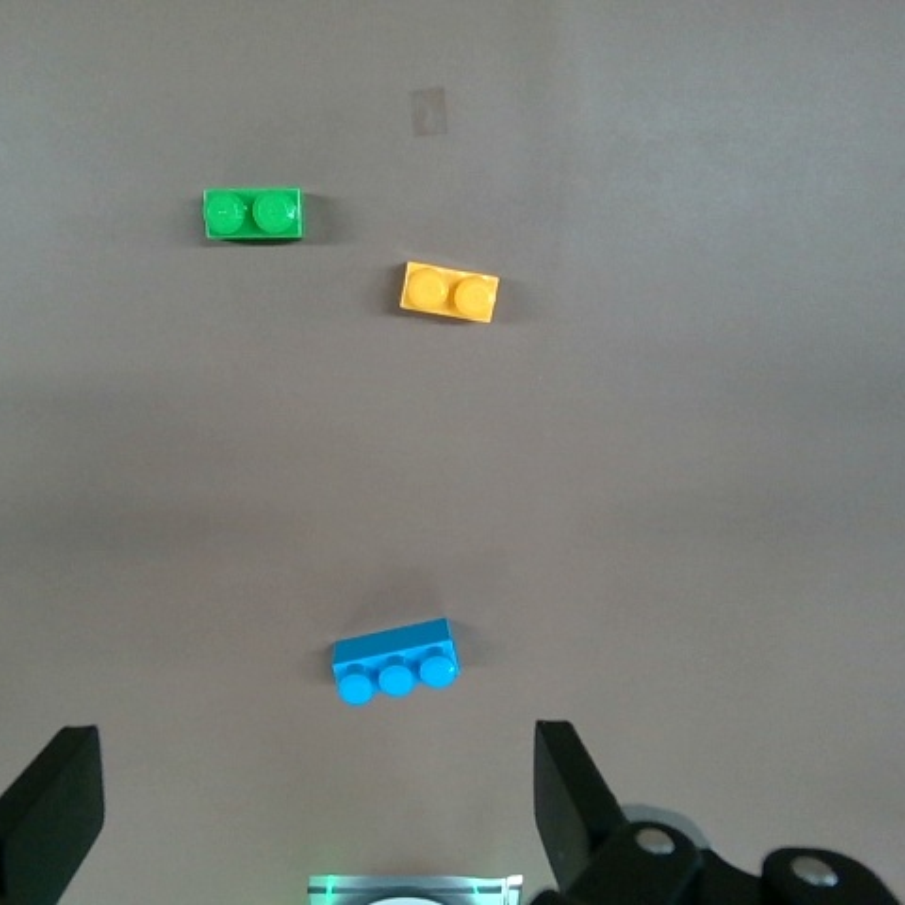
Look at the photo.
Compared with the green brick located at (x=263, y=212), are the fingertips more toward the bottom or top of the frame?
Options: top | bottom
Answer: bottom
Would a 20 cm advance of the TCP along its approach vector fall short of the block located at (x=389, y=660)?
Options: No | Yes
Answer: Yes
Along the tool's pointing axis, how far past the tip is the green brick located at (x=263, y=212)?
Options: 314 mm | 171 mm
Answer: 314 mm
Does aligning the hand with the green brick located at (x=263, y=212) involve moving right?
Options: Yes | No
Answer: No
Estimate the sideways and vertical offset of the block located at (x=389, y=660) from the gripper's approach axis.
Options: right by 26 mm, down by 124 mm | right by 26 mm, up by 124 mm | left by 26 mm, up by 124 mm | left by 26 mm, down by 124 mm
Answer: right by 26 mm, down by 124 mm
